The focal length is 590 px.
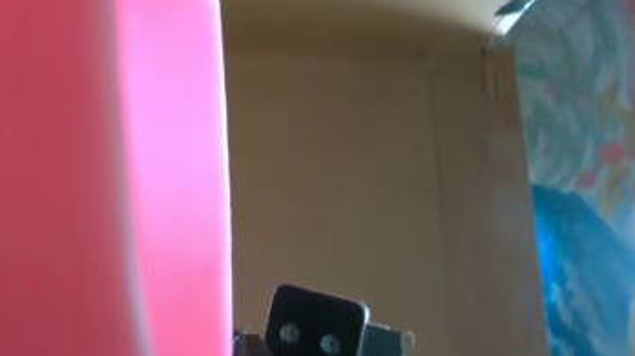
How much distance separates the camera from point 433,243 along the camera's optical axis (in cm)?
88.8

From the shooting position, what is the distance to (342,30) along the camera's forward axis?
88.6cm

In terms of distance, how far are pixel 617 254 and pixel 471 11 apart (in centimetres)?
206.3

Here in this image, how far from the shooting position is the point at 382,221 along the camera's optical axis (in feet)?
2.906

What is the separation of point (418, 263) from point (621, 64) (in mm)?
2333

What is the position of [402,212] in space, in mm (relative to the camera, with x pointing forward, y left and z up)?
(891, -119, -50)

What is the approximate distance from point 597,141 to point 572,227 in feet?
1.277

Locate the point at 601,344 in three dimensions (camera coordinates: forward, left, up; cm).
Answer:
(253.5, -110.1, -65.1)

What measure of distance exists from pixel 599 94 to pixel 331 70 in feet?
7.184

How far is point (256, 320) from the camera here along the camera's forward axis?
33.11 inches

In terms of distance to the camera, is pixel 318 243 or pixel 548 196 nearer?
pixel 318 243

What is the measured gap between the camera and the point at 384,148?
90.9 cm

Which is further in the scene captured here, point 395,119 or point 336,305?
point 395,119

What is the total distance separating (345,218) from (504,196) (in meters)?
0.236

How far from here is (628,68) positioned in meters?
2.787

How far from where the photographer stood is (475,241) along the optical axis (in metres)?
0.897

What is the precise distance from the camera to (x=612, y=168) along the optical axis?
2.681m

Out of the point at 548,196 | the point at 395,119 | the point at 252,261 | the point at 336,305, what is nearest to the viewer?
the point at 336,305

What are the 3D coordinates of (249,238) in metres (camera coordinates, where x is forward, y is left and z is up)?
(0.866, 0.102, -0.088)

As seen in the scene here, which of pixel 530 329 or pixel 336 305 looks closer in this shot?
pixel 336 305

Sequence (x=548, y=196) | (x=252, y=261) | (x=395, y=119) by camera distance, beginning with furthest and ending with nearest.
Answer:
1. (x=548, y=196)
2. (x=395, y=119)
3. (x=252, y=261)

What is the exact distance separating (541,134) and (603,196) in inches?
13.81

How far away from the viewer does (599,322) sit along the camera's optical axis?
2.559m
